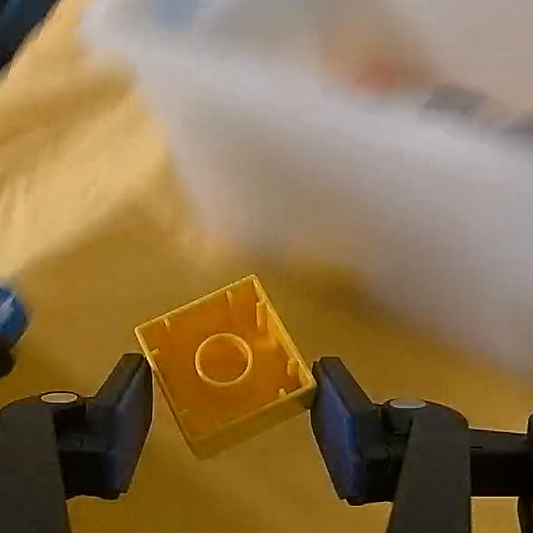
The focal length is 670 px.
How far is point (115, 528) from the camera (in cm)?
25.0
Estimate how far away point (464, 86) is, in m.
0.391
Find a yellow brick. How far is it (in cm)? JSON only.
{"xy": [226, 362], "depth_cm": 13.7}
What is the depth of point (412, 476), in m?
0.075
